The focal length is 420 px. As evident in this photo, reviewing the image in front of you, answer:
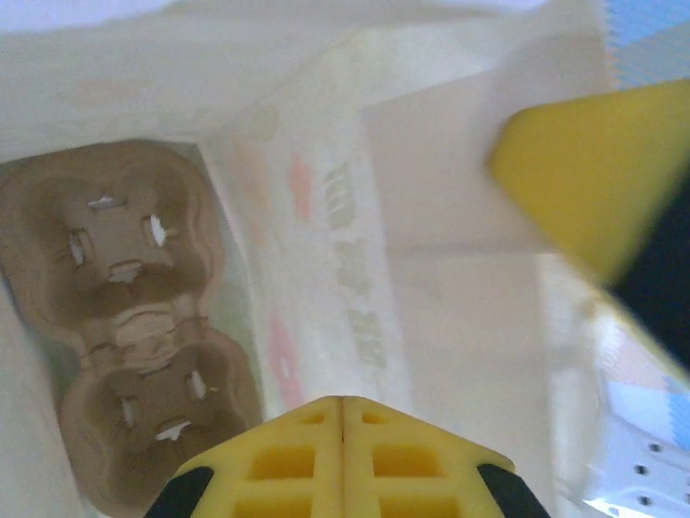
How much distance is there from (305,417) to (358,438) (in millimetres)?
13

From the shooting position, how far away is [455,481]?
5.9 centimetres

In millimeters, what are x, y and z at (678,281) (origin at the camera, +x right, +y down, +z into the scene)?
(50, 3, 62)

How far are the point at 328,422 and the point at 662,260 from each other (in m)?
0.060

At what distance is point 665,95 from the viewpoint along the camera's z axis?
0.064 m

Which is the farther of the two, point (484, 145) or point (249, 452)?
point (484, 145)

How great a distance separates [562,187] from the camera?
2.98 inches

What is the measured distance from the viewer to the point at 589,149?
0.073 meters

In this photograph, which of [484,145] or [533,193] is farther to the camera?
[484,145]

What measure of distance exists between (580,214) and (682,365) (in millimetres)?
27

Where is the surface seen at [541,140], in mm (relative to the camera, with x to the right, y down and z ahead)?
(40, -23, 82)

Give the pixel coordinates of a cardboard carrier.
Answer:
(129, 335)

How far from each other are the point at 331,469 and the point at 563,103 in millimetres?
77

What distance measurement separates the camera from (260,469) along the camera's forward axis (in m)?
0.070

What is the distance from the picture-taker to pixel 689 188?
60mm

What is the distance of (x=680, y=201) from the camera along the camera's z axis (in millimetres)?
61

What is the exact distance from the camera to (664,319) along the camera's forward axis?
63mm

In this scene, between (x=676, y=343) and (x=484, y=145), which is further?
(x=484, y=145)
